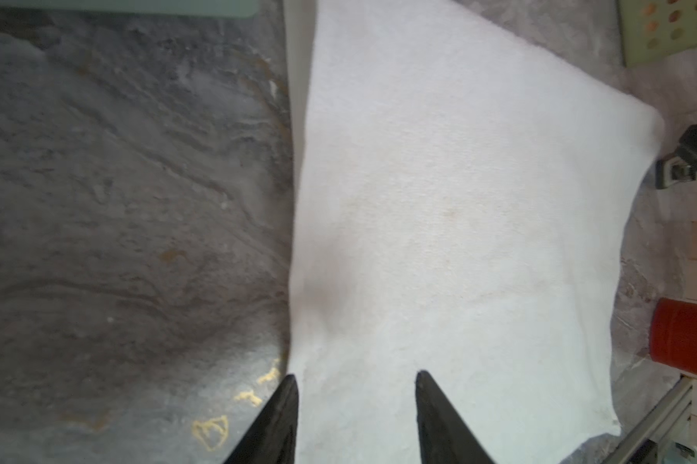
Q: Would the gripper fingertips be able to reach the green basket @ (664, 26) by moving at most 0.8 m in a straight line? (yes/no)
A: Yes.
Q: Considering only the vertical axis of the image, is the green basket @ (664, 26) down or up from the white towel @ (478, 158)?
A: Up.
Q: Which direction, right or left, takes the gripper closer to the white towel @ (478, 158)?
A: Right.
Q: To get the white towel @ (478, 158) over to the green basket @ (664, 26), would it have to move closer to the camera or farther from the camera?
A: Farther.
